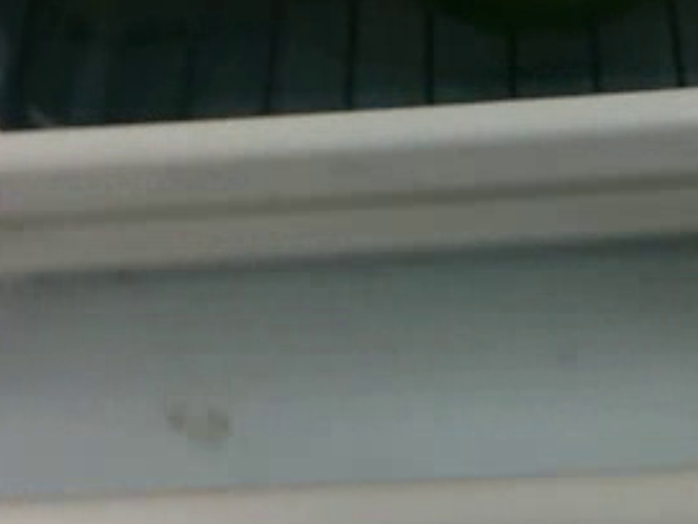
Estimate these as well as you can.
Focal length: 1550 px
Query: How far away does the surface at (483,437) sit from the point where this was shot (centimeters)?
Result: The surface at (483,437) sits about 42.4 centimeters away.
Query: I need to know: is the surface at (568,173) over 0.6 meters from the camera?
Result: no
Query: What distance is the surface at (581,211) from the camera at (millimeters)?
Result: Maybe 427 millimeters.
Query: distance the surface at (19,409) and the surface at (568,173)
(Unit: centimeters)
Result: It's about 17.7 centimeters.
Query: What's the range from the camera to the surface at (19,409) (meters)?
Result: It's about 0.457 meters away.
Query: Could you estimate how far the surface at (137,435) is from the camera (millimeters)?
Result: Looks like 443 millimeters.
